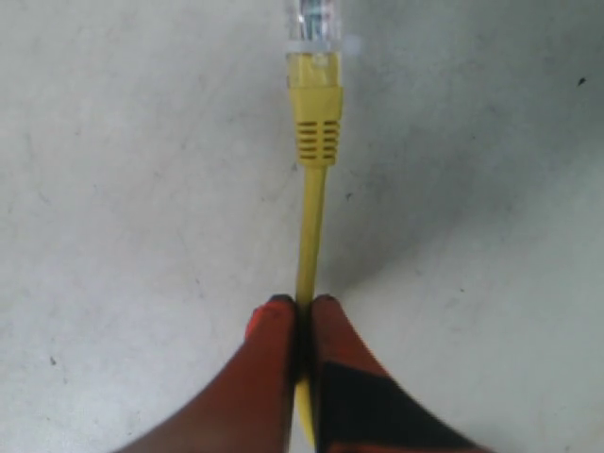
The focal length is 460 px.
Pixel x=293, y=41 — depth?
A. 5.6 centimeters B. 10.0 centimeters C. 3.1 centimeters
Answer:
B
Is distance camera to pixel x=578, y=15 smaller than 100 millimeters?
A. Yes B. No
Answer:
B
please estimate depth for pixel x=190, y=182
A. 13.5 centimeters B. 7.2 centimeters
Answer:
A
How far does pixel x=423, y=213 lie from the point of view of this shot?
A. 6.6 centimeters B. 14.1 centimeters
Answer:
B
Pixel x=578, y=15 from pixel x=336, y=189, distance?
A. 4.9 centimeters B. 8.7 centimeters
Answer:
B
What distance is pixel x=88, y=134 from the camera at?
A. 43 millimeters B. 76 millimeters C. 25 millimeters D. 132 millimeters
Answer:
D
